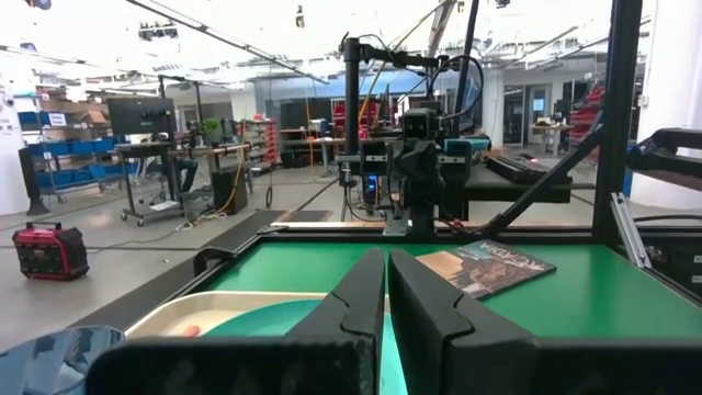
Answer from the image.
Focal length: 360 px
Guess how far the spot at pixel (64, 34) is from the lens. Answer in a sentence. -> The scene depth at the spot at pixel (64, 34) is 4.45 m.
Guess how far the spot at pixel (434, 360) is from the lens. Answer in a sentence. -> The scene depth at the spot at pixel (434, 360) is 0.06 m.
Guess how far the spot at pixel (550, 279) is from the lens. Answer in a sentence. -> The scene depth at the spot at pixel (550, 279) is 0.48 m.
Guess how far the spot at pixel (276, 133) is from the lens. Answer in a sentence. -> The scene depth at the spot at pixel (276, 133) is 4.94 m.
Guess how far the spot at pixel (111, 260) is from the lens. Answer in a sentence. -> The scene depth at the spot at pixel (111, 260) is 2.64 m.
